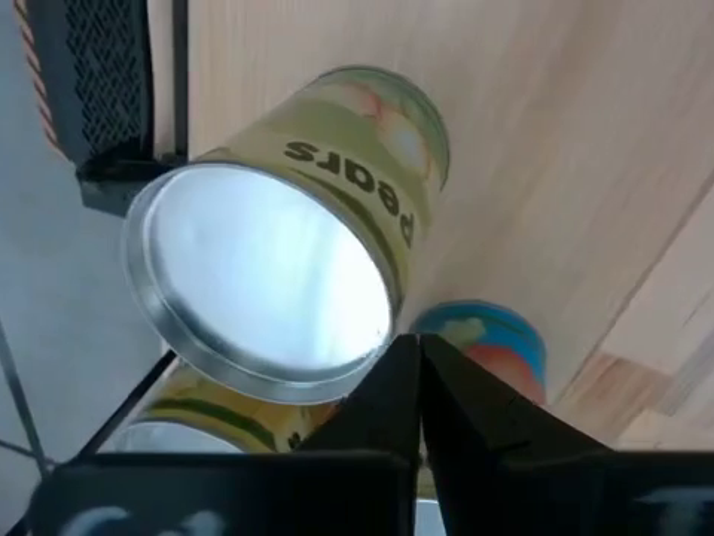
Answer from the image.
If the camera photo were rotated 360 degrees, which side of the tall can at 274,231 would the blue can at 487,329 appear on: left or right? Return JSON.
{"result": "right"}

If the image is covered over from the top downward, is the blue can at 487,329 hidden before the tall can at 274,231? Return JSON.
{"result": "no"}

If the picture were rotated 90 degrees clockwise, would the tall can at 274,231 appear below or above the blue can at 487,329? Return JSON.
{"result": "above"}

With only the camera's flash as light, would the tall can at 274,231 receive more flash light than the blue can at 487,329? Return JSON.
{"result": "yes"}

